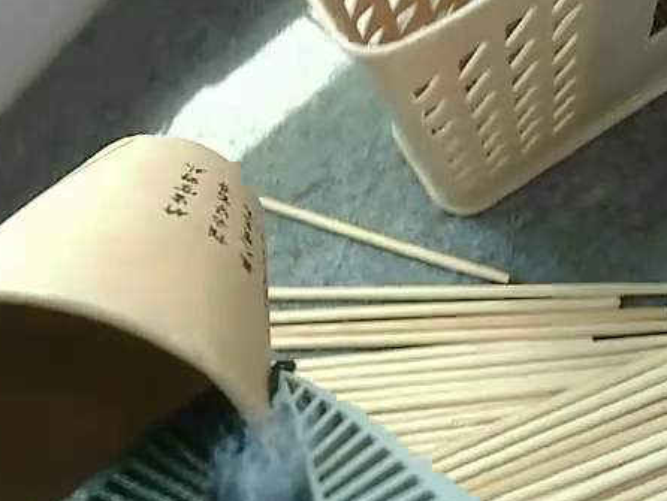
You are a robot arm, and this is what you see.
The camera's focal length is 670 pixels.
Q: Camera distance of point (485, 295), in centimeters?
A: 31.7 centimeters
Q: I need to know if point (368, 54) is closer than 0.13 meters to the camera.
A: no
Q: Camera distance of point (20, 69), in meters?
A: 0.456 meters
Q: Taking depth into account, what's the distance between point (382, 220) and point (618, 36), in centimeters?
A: 13.7 centimeters
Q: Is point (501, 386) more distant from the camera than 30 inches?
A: no
